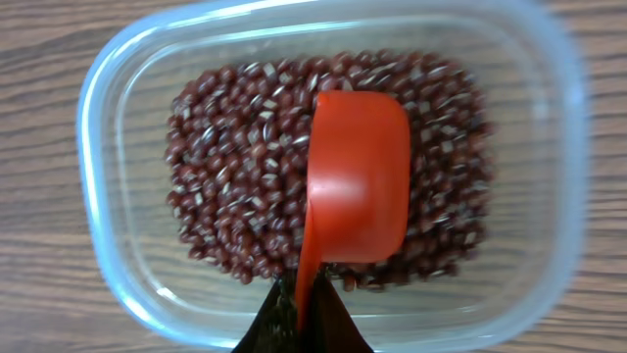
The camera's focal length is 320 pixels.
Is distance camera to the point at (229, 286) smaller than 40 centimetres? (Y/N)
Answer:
Y
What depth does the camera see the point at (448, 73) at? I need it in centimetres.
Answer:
About 12.5 centimetres from the camera.
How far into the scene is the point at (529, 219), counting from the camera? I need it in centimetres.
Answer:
Close to 16.3 centimetres.
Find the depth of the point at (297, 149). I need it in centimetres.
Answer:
Approximately 12.3 centimetres.
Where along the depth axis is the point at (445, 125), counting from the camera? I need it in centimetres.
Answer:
Estimated at 12.4 centimetres.
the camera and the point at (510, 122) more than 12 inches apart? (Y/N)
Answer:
N
